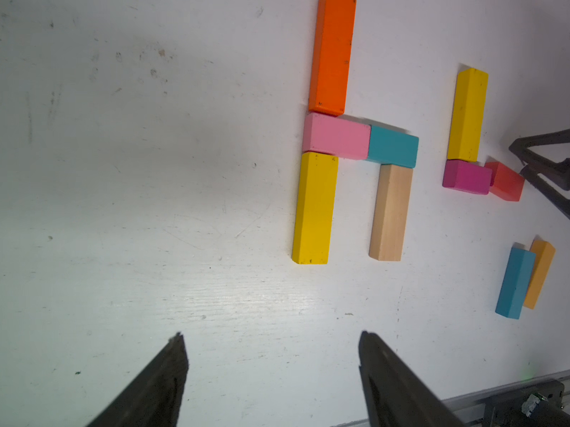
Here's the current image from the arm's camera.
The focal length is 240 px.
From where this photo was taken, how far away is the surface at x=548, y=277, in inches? 15.0 inches
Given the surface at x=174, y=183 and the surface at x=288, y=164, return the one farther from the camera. The surface at x=288, y=164
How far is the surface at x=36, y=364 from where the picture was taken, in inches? 6.2 inches
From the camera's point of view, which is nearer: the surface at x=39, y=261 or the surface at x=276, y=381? The surface at x=39, y=261
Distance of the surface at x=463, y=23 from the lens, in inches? 10.2 inches
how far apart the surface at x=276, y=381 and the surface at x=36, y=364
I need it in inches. 7.1 inches
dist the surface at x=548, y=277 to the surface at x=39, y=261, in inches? 24.0 inches
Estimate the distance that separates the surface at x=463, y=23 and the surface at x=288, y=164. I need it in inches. 9.7 inches
